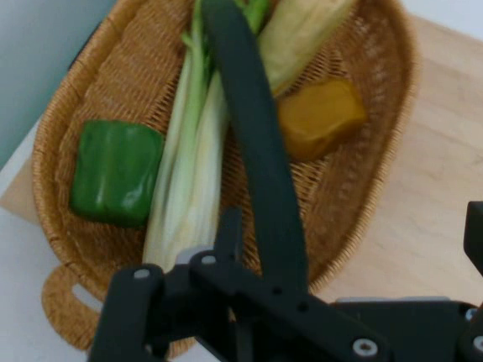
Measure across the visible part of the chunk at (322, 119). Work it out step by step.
Real size ~ 6.1 cm
Endpoints: (306, 87), (337, 148)
Size in the image = sqrt((337 - 306)**2 + (148 - 87)**2) = 68 px
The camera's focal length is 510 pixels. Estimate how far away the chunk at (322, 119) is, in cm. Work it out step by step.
Depth = focal length * real size / size in the image = 510 * 6.1 / 68 = 45.8 cm
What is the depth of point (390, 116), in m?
0.431
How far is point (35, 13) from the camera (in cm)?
58.3
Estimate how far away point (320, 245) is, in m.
0.404
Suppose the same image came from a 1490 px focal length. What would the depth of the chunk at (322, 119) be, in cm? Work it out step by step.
Depth = focal length * real size / size in the image = 1490 * 6.1 / 68 = 133.7 cm
